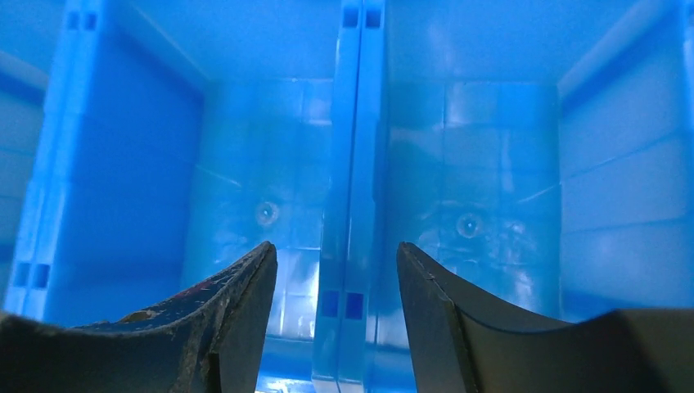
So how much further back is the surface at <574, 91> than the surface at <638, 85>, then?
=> 0.057 meters
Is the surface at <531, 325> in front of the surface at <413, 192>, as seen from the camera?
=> yes
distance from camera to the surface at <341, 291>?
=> 0.156 meters
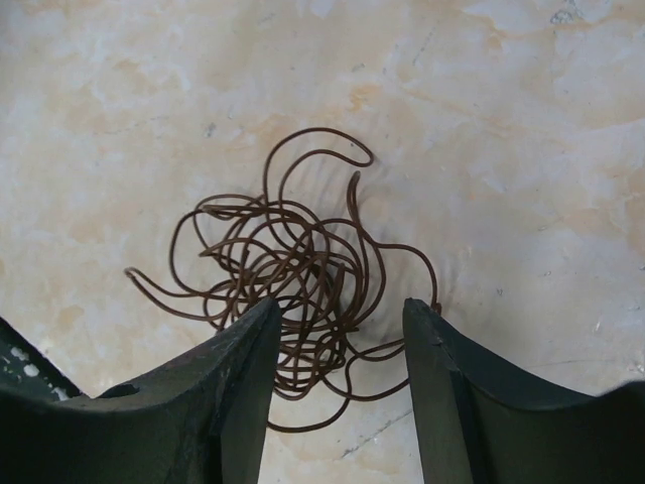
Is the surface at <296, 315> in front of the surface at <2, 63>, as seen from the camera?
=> yes
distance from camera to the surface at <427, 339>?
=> 0.102 meters
